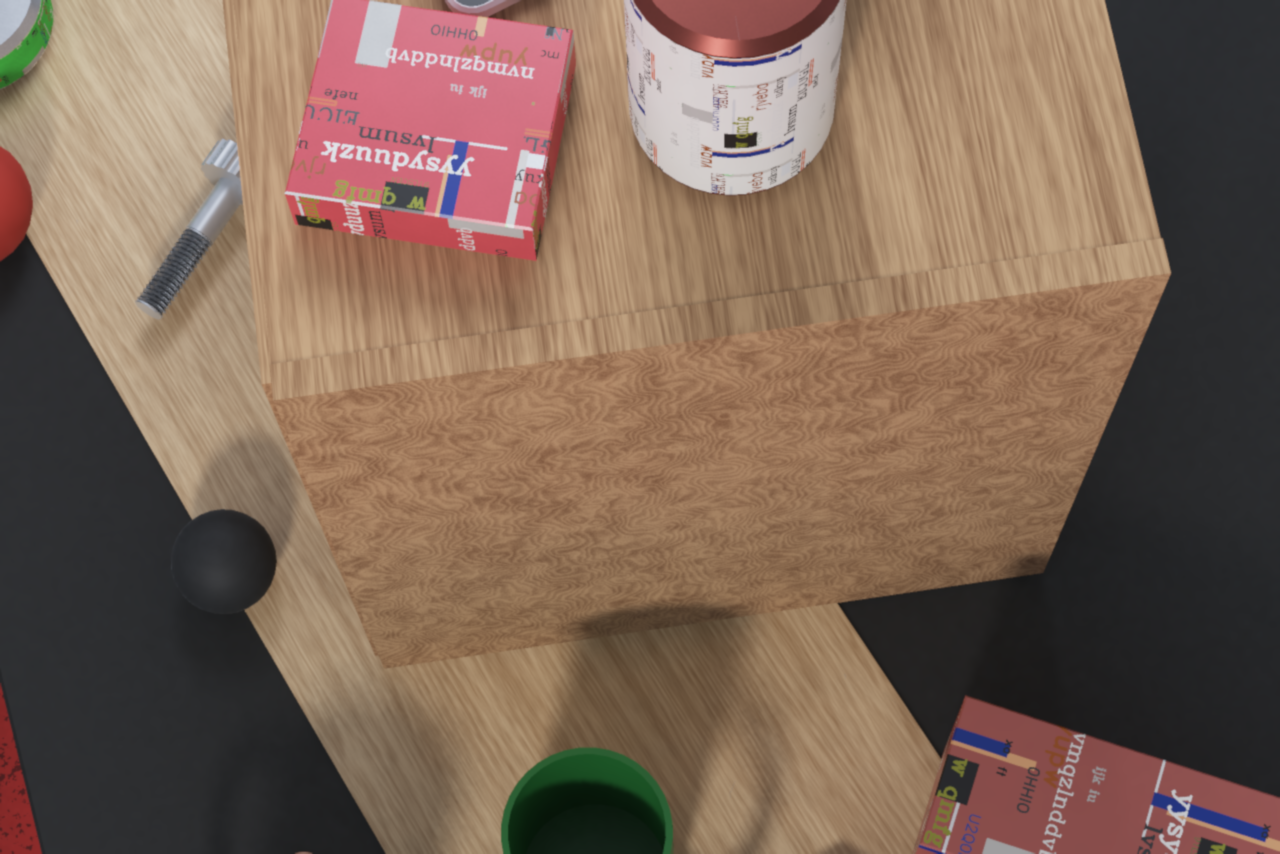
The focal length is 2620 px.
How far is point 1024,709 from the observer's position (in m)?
1.23

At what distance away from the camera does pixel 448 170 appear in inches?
35.87

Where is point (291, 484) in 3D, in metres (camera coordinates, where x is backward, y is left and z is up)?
(-1.276, 0.170, -0.028)

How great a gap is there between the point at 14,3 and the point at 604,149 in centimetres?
50.8

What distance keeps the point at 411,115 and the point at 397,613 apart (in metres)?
0.31

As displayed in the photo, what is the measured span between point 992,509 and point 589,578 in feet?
0.59

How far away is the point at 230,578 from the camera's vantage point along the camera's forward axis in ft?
3.98

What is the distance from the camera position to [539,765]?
1119 millimetres

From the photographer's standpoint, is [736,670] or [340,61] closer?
[340,61]

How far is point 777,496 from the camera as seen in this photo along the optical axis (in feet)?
3.57

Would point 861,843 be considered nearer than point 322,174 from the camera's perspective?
No

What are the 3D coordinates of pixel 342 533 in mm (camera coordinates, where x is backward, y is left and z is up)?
(-1052, 119, -43)

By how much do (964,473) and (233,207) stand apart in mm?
418

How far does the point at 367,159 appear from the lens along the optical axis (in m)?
0.91

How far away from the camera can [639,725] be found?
1.23m

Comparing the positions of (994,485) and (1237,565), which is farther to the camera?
(1237,565)

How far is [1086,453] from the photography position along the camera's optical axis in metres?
1.09

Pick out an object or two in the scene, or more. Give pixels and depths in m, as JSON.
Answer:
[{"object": "ball", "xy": [223, 561], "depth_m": 1.212}, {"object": "bolt", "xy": [197, 230], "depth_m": 1.295}]
